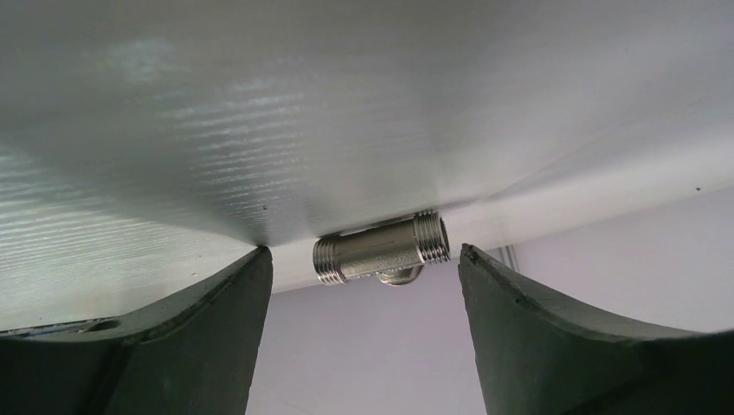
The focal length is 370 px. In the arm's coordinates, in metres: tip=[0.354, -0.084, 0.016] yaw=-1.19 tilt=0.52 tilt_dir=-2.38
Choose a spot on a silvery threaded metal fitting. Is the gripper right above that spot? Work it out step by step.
Silvery threaded metal fitting: at (389, 251)
Where the gripper would land: (361, 238)
Gap right in the picture ≈ 0.009 m
Gap up in the picture ≈ 0.014 m (measured in the arm's xy plane; from this camera angle, the point appears below the landing spot)
Picture right, in the arm's axes = (cos(yaw), sin(yaw)) = (cos(-1.19), sin(-1.19)) = (0.372, -0.928)
Picture up, in the arm's axes = (-sin(yaw), cos(yaw)) = (0.928, 0.372)
Move = gap right · picture right + gap up · picture up = 0.009 · (0.372, -0.928) + 0.014 · (0.928, 0.372) = (0.016, -0.003) m
New position = tip + move = (0.354, -0.084) + (0.016, -0.003) = (0.370, -0.087) m
Distance to move = √(0.016² + (-0.003)²) = 0.016 m
Lined up (within 0.02 m)? 0.016 < 0.02, so yes
